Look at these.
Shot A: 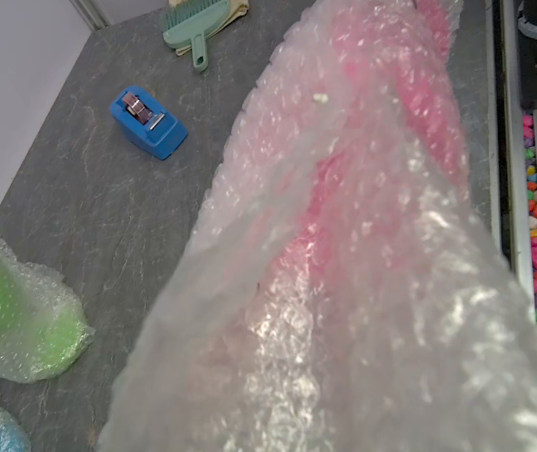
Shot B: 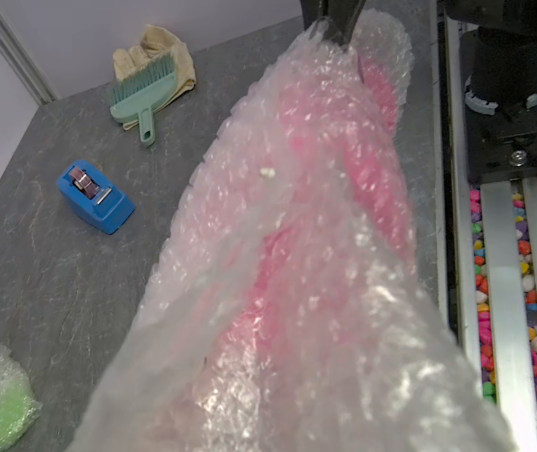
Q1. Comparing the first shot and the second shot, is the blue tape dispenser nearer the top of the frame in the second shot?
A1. no

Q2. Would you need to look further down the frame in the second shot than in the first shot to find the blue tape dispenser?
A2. yes

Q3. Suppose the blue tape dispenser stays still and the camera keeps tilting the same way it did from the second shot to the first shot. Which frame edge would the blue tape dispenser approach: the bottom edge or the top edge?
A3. the top edge

